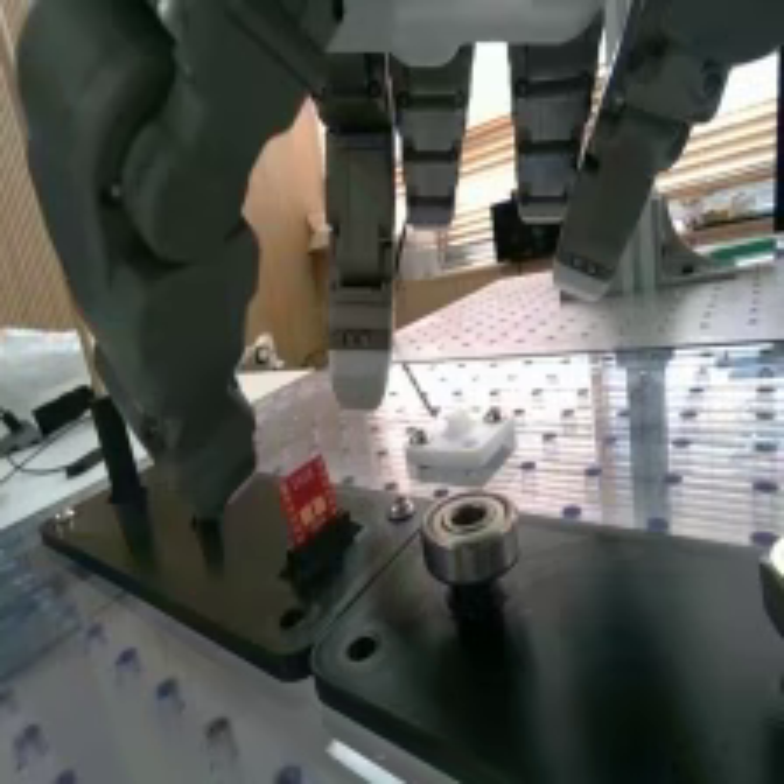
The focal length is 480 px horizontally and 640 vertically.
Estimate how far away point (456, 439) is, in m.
0.211
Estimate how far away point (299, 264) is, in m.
3.434
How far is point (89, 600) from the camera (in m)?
0.180
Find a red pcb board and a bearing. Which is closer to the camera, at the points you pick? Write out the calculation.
Red pcb board: at (306, 498), depth ≈ 15.4 cm
Bearing: at (470, 537), depth ≈ 11.1 cm
Depths: 11.1 < 15.4
Closer: bearing
